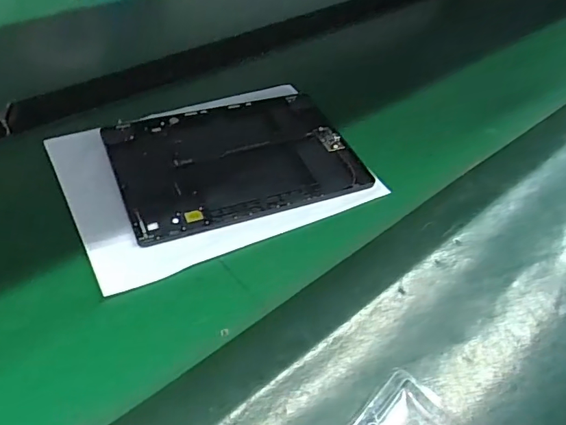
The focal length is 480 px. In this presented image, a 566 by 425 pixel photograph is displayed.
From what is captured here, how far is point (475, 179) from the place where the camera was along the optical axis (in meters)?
0.51

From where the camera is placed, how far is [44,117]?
49.4cm

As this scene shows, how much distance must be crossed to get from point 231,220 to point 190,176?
69 millimetres

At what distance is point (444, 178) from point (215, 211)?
24.3cm

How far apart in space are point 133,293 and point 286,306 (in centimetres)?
11.7

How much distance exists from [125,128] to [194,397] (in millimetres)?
291

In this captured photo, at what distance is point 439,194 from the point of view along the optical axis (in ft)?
1.57

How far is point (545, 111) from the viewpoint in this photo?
0.64 metres

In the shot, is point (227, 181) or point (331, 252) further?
point (227, 181)

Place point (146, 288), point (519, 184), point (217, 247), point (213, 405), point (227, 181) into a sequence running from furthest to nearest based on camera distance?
point (519, 184) > point (227, 181) > point (217, 247) > point (146, 288) > point (213, 405)

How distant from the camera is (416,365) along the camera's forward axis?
35.6 centimetres

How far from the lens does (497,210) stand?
48.2 centimetres

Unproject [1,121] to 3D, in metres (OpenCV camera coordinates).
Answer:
(-0.276, -0.089, 0.475)

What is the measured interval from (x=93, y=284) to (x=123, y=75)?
300mm

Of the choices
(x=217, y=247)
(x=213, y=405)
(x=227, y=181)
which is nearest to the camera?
(x=213, y=405)

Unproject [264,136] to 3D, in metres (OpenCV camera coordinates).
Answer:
(-0.020, -0.082, 0.520)

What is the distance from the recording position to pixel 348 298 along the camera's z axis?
0.38 meters

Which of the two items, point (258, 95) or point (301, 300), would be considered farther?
point (258, 95)

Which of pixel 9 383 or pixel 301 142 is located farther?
pixel 301 142

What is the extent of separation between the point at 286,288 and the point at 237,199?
10.4cm

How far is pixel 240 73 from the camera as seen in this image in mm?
623

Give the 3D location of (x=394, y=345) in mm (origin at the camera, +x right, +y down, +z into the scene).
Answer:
(82, 98, 358)

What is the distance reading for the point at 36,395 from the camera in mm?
314
